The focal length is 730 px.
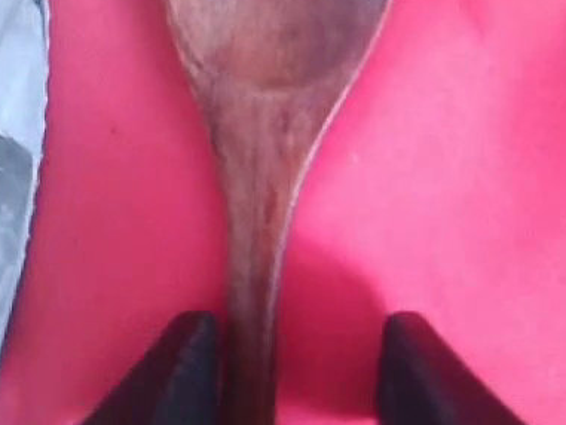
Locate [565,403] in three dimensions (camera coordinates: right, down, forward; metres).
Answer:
(0.046, 0.031, 0.121)

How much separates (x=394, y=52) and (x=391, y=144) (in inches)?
0.61

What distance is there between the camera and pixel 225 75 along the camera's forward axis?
11.4 cm

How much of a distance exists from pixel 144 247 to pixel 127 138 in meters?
0.019

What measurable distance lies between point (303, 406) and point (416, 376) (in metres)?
0.035

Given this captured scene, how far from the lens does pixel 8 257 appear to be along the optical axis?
0.128 metres

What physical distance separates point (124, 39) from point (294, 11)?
0.032 m

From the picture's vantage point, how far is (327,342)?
0.408ft

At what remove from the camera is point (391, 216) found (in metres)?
0.123

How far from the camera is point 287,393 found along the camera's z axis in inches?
4.93

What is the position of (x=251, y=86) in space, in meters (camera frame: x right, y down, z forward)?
(-0.005, -0.020, 0.113)

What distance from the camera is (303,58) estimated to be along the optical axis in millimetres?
112

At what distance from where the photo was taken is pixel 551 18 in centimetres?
11.7

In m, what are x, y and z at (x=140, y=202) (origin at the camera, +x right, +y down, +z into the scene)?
(-0.024, -0.002, 0.126)

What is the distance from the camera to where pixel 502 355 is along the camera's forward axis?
12.2 cm

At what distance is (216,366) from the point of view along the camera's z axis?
0.113 meters

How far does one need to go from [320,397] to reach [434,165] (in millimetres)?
43
